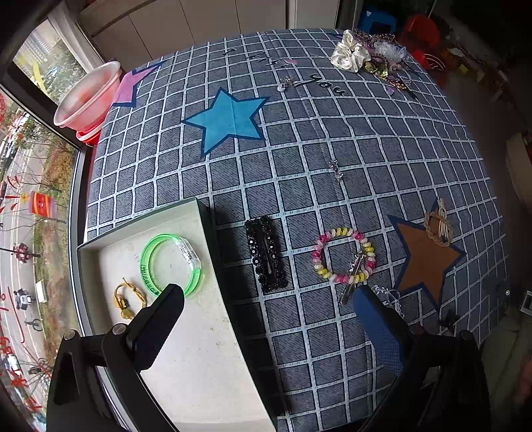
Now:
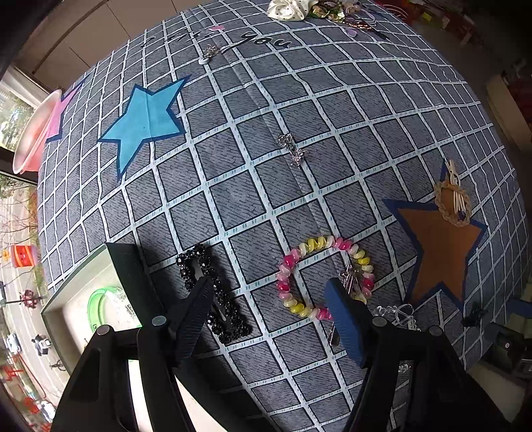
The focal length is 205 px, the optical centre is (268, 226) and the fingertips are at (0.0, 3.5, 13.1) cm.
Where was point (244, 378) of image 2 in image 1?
[269, 326]
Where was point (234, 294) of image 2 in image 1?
[282, 255]
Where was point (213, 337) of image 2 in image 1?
[256, 286]
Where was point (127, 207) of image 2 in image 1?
[207, 179]
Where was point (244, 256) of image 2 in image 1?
[294, 230]
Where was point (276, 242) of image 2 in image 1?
[316, 225]
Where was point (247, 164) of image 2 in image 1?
[305, 172]
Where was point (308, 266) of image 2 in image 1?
[334, 246]
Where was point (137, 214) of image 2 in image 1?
[216, 186]
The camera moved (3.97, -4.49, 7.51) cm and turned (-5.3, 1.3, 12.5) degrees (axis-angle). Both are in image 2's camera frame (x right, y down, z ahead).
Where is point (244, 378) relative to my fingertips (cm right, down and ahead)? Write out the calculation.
Same point in image 1: (269, 326)
Lens distortion: too large to triangulate
Estimated depth: about 14.4 cm
Right of the camera: about -2.1 cm
Down from the camera: about 13.4 cm
Offset = (right, down, depth) - fingertips = (-2.1, 13.4, 14.4) - (0.0, 3.5, 13.1) = (-2.1, 9.9, 1.3) cm
Between the fingers? no
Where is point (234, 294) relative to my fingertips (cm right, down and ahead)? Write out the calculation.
Same point in image 1: (282, 255)
Lens distortion: small
With the camera's turn undone = (282, 255) rotated by (5.3, -1.3, -12.5) degrees = (281, 233)
Disparity in y = 233 - 294 = -61 px
Pixels from centre = 233 - 226 = 7 px
Depth = (focal length * move down - pixels from centre * move ahead) / disparity = (205 * (-4.49) - 7 * 7.51) / (-61) = (-920.45 - 52.57) / (-61) = -973.02 / (-61) = 16.0 cm
Right of the camera: about -2.7 cm
Down from the camera: about 5.6 cm
Offset = (right, down, depth) - fingertips = (-2.7, 5.6, 16.0) - (0.0, 3.5, 13.1) = (-2.7, 2.1, 2.9) cm
Between the fingers? no
